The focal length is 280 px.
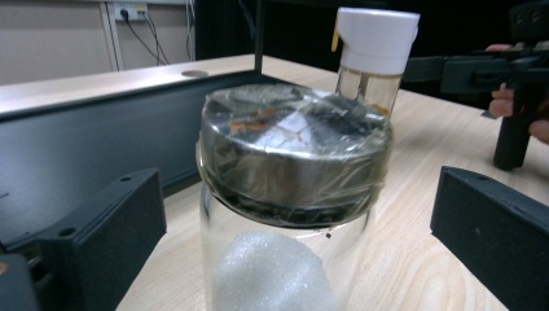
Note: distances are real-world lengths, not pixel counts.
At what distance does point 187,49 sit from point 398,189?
1.854 m

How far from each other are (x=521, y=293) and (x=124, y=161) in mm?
265

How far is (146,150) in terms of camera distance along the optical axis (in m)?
0.266

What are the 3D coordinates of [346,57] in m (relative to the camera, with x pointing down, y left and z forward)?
(-0.093, -0.068, 0.267)

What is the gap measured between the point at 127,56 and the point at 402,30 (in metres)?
1.677

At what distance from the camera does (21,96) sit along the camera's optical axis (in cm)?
37.2

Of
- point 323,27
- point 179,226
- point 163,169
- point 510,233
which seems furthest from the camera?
point 323,27

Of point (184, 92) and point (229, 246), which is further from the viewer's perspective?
point (184, 92)

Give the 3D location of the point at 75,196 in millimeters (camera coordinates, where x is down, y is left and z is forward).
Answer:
(30, 146, 205)

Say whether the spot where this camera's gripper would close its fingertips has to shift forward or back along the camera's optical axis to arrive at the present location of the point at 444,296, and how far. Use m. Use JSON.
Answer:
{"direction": "forward", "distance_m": 0.047}

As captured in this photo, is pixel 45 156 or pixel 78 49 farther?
pixel 78 49

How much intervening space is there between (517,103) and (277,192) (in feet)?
1.053

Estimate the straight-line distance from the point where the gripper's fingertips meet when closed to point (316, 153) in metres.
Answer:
0.049

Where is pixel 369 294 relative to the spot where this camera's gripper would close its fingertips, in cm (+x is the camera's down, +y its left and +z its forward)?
(7.1, -4.4, 4.4)

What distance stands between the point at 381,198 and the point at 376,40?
134 mm

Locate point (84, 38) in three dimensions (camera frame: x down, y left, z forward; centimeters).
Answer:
(-57.8, 93.2, 137.0)

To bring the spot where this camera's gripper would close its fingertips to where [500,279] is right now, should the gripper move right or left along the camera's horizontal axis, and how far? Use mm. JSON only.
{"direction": "right", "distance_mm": 47}

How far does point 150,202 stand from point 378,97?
0.787 ft

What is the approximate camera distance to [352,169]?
0.220ft

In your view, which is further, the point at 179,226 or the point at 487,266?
the point at 179,226

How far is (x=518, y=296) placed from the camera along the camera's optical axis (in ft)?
0.215

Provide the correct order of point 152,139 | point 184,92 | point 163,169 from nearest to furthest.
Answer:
point 163,169, point 152,139, point 184,92

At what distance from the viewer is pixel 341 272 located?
87 mm

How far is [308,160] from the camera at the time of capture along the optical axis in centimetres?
6.4

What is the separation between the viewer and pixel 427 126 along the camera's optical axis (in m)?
0.390

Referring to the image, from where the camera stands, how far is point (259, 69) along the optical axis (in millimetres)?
511

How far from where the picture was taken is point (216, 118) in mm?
79
